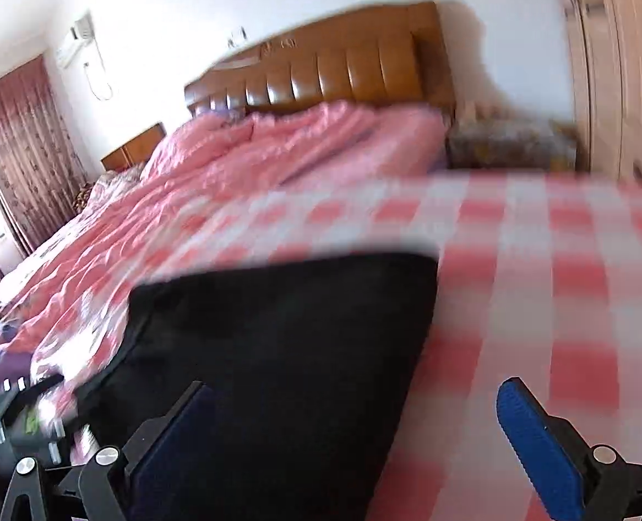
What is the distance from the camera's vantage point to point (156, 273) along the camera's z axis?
1.892 ft

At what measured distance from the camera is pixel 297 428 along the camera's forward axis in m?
0.173

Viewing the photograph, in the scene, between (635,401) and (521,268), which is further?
(521,268)

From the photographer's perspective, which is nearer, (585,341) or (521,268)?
(585,341)

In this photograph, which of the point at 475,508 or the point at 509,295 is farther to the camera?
the point at 509,295

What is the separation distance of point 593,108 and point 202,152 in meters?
1.595

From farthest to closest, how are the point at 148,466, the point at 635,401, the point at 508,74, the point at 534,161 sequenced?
the point at 508,74
the point at 534,161
the point at 635,401
the point at 148,466

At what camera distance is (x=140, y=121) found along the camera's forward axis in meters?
2.674

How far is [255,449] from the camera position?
0.547 feet

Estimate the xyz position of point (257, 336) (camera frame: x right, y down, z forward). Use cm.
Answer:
(-4.9, 5.8, 25.6)

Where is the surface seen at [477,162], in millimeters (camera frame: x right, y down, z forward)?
(636, -424, 1270)

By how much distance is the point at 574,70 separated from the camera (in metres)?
1.010

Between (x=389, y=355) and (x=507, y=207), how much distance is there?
29.0cm

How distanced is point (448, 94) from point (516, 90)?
0.350 meters

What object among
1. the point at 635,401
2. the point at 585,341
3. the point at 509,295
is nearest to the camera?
the point at 635,401

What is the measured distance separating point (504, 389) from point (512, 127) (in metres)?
1.510

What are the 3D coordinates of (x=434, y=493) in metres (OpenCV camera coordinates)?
(0.066, 0.142, 0.163)

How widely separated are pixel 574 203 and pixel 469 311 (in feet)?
0.770

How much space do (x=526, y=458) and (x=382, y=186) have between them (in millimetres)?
492

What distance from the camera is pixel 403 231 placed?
0.405 metres

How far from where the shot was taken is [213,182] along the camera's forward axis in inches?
40.55

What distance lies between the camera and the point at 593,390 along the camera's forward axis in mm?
167

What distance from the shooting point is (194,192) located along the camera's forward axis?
959 mm
